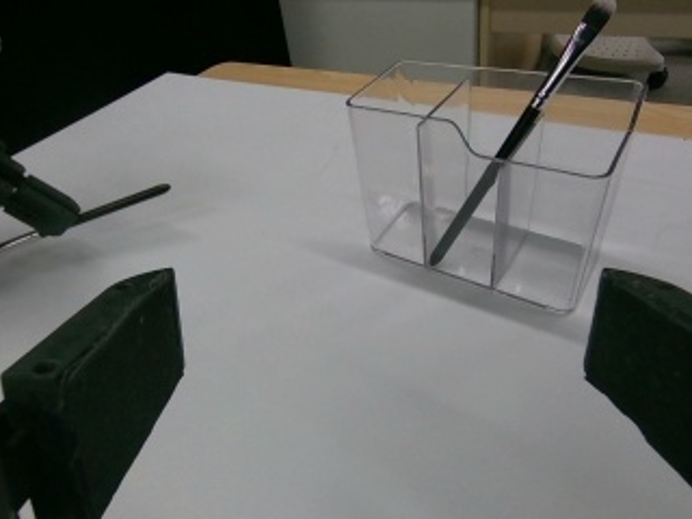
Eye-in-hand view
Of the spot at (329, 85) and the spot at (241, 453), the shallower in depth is the spot at (241, 453).
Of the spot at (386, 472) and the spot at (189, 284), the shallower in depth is the spot at (386, 472).
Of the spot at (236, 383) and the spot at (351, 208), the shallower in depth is the spot at (236, 383).
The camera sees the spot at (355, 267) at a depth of 298mm.
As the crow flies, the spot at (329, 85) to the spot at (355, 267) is 344mm.
